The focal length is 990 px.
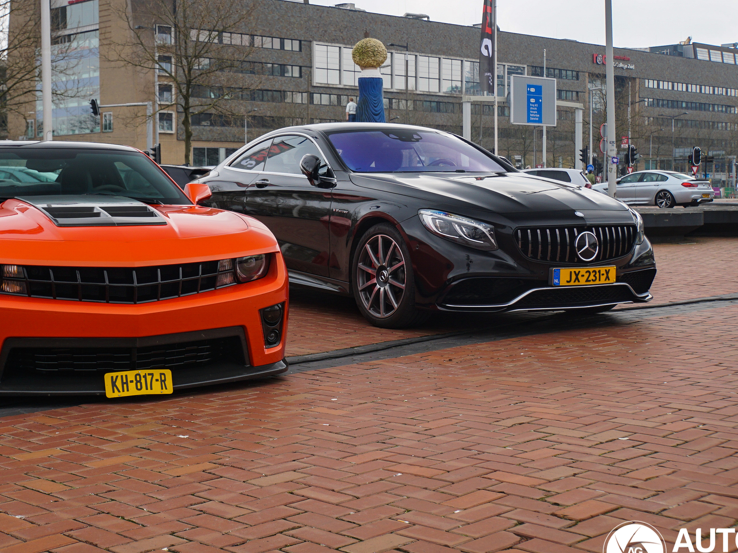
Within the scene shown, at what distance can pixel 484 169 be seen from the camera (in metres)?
8.47

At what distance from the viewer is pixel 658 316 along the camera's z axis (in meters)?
8.23

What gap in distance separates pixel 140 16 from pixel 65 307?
70.4 metres

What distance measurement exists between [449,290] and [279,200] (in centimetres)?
224

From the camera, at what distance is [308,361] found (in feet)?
20.6

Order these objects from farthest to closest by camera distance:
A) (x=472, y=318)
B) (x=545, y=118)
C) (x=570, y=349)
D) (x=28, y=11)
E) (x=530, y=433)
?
(x=28, y=11), (x=545, y=118), (x=472, y=318), (x=570, y=349), (x=530, y=433)

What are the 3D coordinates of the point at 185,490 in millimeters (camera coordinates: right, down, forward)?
(-679, 792, 3643)

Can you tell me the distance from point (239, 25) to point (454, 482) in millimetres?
73273

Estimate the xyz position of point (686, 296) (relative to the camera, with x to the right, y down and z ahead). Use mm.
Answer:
(2946, 189, 9462)

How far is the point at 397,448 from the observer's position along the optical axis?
166 inches

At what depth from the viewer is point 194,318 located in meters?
5.00

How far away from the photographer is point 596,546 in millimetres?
3096

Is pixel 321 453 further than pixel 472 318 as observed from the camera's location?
No

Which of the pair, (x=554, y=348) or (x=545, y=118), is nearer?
(x=554, y=348)

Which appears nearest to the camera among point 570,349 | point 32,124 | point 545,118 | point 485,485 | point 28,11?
point 485,485

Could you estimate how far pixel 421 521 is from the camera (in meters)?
3.32

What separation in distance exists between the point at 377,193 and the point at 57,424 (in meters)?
3.53

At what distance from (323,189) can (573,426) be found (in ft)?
13.0

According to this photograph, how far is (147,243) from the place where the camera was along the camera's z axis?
5.01m

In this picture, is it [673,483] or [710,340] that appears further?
[710,340]

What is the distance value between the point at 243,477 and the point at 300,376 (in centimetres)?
202

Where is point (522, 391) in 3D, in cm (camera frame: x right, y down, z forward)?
(82, 61, 539)

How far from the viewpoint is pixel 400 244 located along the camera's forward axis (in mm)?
7191
